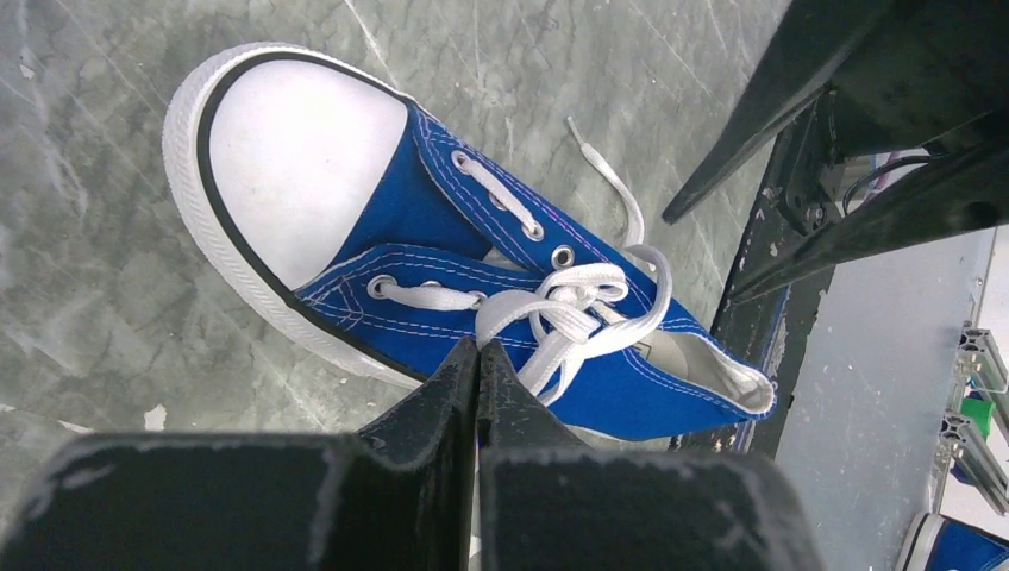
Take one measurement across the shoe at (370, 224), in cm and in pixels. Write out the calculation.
Real span: about 20.9 cm
Edges: (164, 155), (714, 340)
Apparent span = sqrt((714 - 164)^2 + (340 - 155)^2) = 580 px
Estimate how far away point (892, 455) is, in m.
0.532
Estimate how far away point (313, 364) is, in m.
0.189
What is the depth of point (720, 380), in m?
0.239
